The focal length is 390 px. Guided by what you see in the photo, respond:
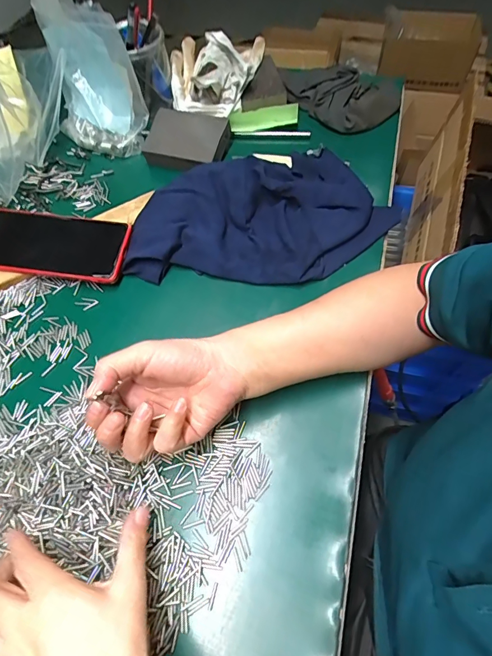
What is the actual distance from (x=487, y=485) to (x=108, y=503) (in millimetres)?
265

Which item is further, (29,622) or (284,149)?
(284,149)

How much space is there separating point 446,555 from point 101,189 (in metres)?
0.510

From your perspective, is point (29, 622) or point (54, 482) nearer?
point (29, 622)

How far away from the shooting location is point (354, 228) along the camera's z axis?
42.6 centimetres

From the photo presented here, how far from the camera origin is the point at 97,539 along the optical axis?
0.298 metres

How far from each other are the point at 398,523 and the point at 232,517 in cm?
12.5

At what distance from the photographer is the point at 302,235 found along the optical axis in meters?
0.419

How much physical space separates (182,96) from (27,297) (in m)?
0.344

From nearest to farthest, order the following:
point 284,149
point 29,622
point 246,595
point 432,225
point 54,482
point 29,622, point 246,595, point 54,482, point 284,149, point 432,225

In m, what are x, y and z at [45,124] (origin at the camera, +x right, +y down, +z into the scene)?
(-0.262, -0.266, 0.508)

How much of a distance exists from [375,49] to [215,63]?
1894 millimetres

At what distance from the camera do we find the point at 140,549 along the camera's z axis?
0.269 metres

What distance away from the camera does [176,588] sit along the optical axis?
0.934 feet

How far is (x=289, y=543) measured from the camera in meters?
0.300

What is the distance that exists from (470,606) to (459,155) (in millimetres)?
557

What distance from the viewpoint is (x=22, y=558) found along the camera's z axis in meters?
0.260

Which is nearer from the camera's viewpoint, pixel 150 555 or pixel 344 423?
pixel 150 555

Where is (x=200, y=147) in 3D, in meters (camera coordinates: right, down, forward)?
(-0.057, -0.227, 0.488)

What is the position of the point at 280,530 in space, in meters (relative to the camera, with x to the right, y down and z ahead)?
(0.027, 0.159, 0.305)

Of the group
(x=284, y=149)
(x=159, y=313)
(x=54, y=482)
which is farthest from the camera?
(x=284, y=149)

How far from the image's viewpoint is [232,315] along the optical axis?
40.7 centimetres

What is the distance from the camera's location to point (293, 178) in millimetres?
444
